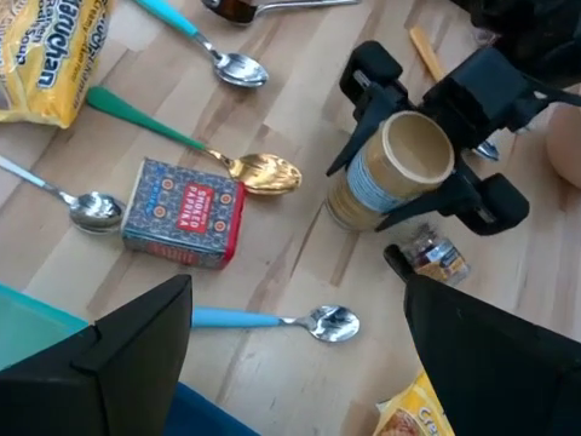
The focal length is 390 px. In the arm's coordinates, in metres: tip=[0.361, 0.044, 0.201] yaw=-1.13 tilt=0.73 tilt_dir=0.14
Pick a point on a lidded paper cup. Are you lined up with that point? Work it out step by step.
Lidded paper cup: pixel (393, 168)
Going straight down, the gripper lands at: (208, 336)
Offset right in the picture ≈ 0.108 m
Offset up in the picture ≈ 0.106 m
Picture right, in the arm's axes = (cos(yaw), sin(yaw)) = (cos(-1.13), sin(-1.13)) = (0.427, -0.904)
Picture up, in the arm's axes = (-sin(yaw), cos(yaw)) = (0.904, 0.427)
Move = offset right · picture right + offset up · picture up = 0.108 · (0.427, -0.904) + 0.106 · (0.904, 0.427) = (0.142, -0.052) m
Target = tip + move = (0.361, 0.044) + (0.142, -0.052) = (0.503, -0.008) m
Distance to move = √(0.142² + (-0.052)²) = 0.151 m
Lined up (within 0.02 m)? 0.151 ≥ 0.02, so no
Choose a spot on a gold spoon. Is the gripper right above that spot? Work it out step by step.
Gold spoon: pixel (262, 172)
Going straight down, the gripper lands at: (208, 336)
Offset right in the picture ≈ 0.035 m
Offset up in the picture ≈ 0.134 m
Picture right, in the arm's axes = (cos(yaw), sin(yaw)) = (cos(-1.13), sin(-1.13)) = (0.427, -0.904)
Picture up, in the arm's axes = (-sin(yaw), cos(yaw)) = (0.904, 0.427)
Move = offset right · picture right + offset up · picture up = 0.035 · (0.427, -0.904) + 0.134 · (0.904, 0.427) = (0.136, 0.026) m
Target = tip + move = (0.361, 0.044) + (0.136, 0.026) = (0.497, 0.070) m
Distance to move = √(0.136² + 0.026²) = 0.138 m
Lined up (within 0.02 m)? 0.138 ≥ 0.02, so no
